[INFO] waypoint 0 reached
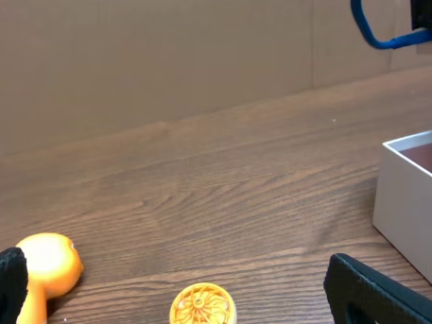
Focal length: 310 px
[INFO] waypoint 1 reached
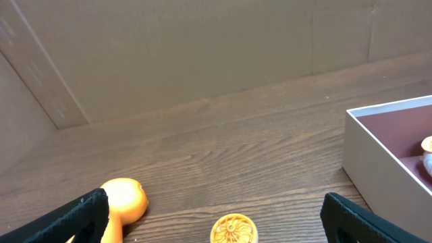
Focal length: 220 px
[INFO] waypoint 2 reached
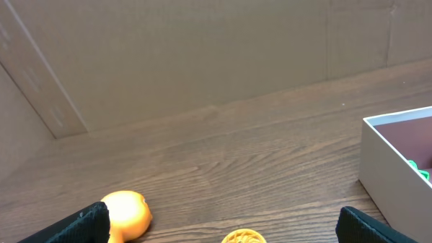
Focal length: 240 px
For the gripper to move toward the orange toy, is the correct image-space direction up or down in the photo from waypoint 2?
down
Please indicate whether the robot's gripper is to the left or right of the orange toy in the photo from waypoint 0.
right
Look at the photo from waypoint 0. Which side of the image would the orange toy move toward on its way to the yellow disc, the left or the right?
right
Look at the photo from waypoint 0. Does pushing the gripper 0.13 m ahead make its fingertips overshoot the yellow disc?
yes
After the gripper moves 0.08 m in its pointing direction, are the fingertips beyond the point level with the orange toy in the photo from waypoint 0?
no
